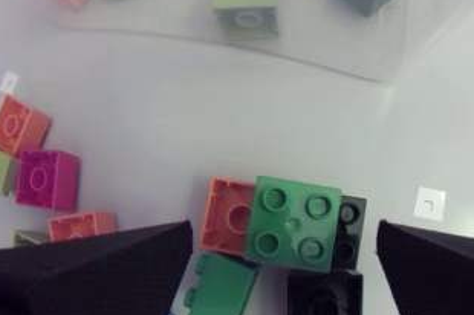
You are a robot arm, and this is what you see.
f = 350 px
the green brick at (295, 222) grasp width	0.03 m
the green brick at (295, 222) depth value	0.12 m
